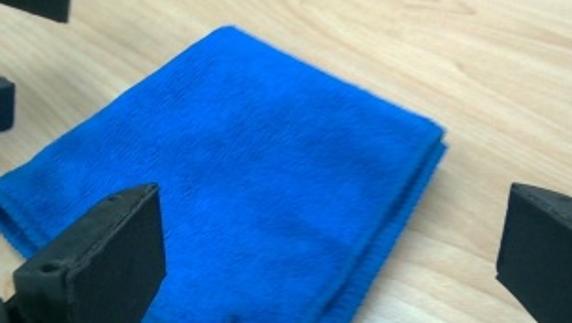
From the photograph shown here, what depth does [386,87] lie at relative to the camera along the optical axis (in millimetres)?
223

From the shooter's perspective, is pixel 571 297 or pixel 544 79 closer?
pixel 571 297

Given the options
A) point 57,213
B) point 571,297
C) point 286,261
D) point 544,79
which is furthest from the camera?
point 544,79

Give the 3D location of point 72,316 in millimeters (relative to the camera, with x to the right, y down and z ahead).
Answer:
(-32, 23, 61)

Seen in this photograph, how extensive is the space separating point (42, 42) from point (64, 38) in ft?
0.05

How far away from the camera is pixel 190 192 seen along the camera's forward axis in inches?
6.66

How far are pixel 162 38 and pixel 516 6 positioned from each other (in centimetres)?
22.8

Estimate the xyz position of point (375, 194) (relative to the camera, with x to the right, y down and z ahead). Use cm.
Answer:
(3.4, 1.3, 15.4)

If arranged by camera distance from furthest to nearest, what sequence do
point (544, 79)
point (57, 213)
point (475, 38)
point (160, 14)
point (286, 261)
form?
point (160, 14), point (475, 38), point (544, 79), point (57, 213), point (286, 261)

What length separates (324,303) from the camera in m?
0.14

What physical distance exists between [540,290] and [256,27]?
236 mm

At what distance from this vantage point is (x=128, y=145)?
0.602ft

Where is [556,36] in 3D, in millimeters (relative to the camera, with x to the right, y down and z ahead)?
(155, -72, 231)

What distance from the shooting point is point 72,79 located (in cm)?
26.3

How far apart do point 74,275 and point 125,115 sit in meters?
0.14

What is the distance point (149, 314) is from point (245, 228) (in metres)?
0.04

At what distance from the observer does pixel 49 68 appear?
0.28 meters

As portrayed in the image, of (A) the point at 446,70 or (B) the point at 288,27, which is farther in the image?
(B) the point at 288,27

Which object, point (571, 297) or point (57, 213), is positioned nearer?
point (571, 297)

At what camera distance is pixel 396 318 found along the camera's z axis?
146mm

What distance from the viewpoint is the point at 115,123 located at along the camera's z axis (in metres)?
0.19

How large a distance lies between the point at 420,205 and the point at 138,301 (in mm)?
127

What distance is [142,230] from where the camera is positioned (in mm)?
85
